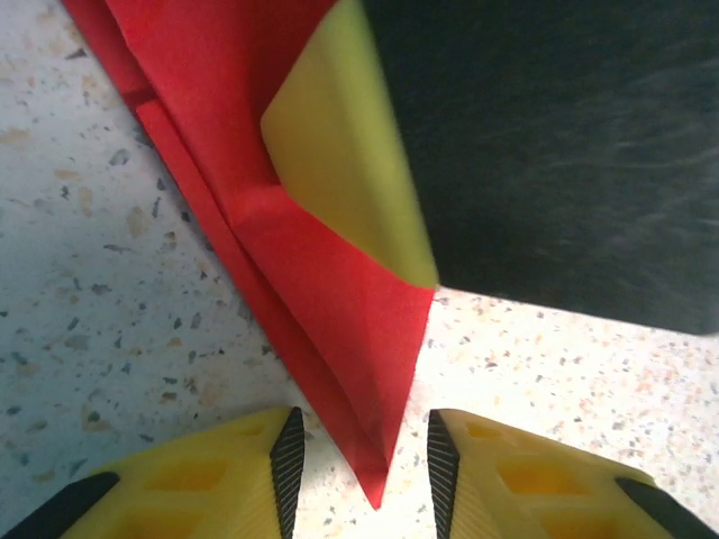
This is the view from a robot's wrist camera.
(1) quick check: the red paper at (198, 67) left or right of the tool tip
1. right
2. left
Solution: 2
(2) From the camera, how far is the red paper?
1. 1.4 inches
2. 3.1 inches
3. 14.7 inches
4. 6.7 inches
Solution: 2
